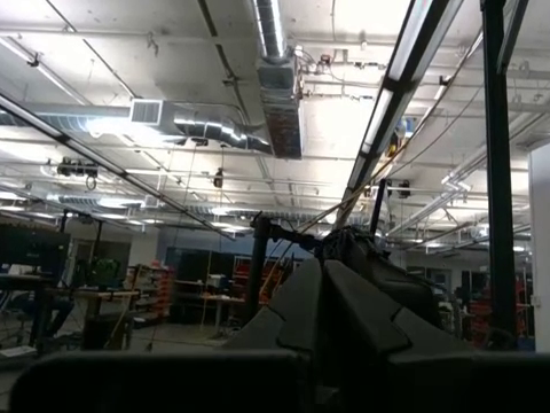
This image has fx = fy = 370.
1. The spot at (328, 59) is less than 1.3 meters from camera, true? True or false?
False
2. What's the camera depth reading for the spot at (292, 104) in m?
About 3.03 meters
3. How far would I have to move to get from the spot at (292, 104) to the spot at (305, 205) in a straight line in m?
About 2.74 meters
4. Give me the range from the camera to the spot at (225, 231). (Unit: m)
About 5.50 meters
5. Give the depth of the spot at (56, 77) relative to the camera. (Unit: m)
About 3.41 meters
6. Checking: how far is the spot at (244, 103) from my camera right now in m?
About 3.59 meters
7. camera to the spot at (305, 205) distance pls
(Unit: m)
About 5.63 meters
